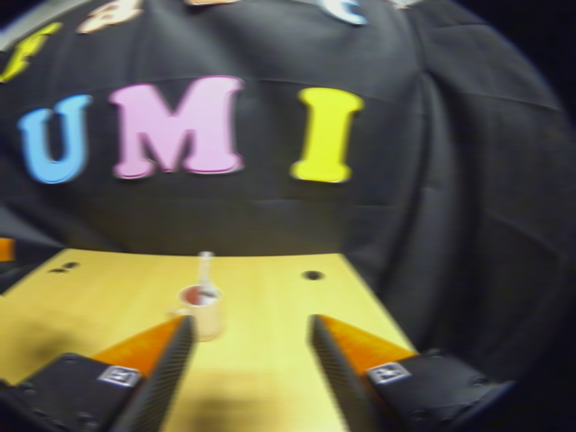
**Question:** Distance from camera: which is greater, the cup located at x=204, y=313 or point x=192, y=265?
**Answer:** Point x=192, y=265

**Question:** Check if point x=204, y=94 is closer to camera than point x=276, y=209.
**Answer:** Yes

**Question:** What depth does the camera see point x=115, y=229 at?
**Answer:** 621 millimeters

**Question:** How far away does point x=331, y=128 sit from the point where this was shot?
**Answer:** 605 millimeters

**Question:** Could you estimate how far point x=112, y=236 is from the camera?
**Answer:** 631 millimeters

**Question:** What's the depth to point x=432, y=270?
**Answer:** 632 millimeters

